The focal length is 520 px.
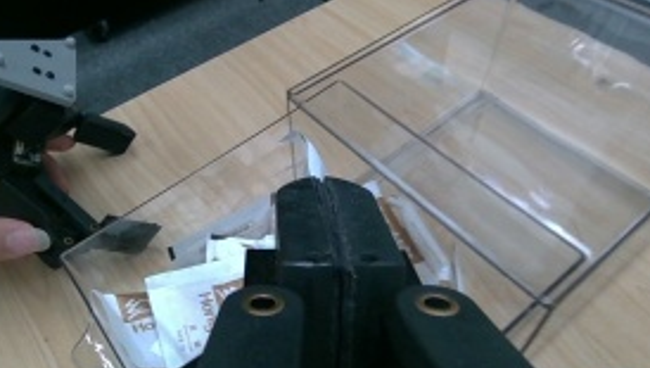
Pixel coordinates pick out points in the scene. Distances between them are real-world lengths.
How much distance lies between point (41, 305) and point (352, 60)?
0.792ft

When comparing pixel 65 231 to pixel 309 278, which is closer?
pixel 309 278

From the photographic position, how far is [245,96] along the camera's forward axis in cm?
42.8

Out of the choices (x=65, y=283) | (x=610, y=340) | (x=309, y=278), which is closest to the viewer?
(x=309, y=278)

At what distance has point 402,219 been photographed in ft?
0.909

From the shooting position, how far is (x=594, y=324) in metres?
0.301

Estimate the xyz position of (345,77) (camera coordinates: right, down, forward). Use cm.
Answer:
(1.0, -5.8, 28.1)

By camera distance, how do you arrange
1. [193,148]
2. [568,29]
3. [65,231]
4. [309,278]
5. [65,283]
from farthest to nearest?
[193,148] > [568,29] > [65,283] > [65,231] > [309,278]

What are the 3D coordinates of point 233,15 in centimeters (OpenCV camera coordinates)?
(-27.2, -49.8, 150.7)

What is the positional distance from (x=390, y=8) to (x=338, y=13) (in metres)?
0.050

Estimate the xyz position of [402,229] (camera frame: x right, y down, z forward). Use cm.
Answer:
(4.0, 2.4, 28.0)

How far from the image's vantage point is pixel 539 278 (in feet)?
0.652

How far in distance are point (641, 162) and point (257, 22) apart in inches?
49.93

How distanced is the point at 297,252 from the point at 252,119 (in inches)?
13.24

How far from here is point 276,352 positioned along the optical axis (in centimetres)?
6.3

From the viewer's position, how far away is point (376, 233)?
3.59 inches

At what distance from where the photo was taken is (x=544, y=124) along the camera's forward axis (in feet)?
1.307

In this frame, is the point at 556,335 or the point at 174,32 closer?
the point at 556,335

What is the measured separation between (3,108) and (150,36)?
51.44 inches

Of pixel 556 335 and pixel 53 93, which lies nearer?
pixel 53 93

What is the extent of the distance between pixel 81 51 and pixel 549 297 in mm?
1498

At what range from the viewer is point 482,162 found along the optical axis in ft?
1.236

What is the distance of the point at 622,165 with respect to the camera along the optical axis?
14.64 inches
